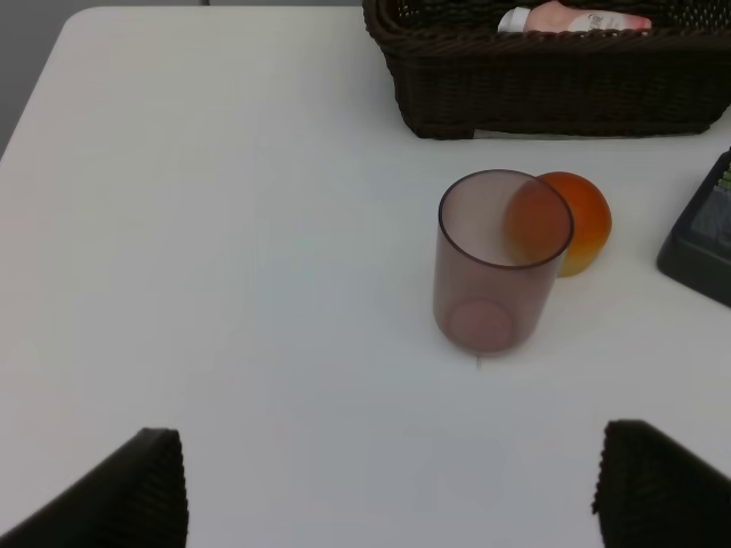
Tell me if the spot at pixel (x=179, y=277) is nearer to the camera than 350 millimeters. No.
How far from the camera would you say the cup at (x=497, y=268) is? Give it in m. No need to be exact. 0.34 meters.
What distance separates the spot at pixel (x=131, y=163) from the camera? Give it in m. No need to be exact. 0.53 meters.
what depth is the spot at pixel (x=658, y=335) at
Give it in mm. 435 millimeters.
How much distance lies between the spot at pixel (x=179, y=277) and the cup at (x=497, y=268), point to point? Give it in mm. 226 millimeters.
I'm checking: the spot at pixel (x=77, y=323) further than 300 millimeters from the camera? Yes.
